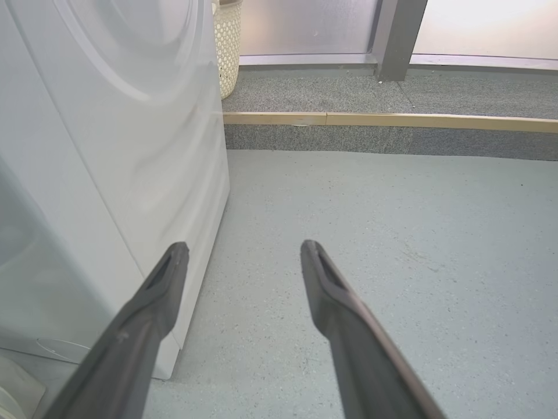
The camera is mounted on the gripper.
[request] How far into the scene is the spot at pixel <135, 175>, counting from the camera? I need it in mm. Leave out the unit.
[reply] 271
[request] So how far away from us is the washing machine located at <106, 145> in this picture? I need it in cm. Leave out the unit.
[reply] 22.3
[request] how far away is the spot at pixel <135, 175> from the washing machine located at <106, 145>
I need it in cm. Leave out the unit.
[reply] 5.2
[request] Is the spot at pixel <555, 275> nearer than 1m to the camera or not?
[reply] yes
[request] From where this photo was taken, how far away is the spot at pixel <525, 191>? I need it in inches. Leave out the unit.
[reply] 31.4
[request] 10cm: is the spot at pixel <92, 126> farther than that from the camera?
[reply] yes
